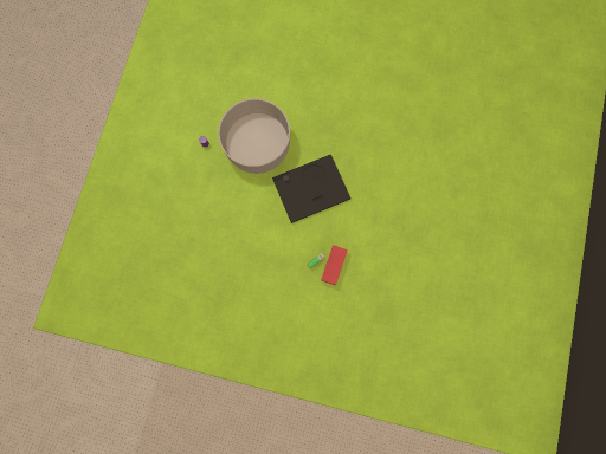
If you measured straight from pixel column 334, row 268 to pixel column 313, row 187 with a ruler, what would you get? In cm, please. 18
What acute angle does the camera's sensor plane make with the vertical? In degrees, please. 79
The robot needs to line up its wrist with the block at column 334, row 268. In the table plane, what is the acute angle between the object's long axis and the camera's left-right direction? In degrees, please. 71
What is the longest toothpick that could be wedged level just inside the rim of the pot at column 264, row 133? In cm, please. 14
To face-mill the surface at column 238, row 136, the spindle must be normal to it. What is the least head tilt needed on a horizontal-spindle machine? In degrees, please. 90
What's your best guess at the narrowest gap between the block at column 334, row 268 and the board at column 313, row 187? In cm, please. 8
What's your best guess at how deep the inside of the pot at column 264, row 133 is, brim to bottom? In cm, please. 5
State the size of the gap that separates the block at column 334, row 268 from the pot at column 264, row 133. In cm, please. 20
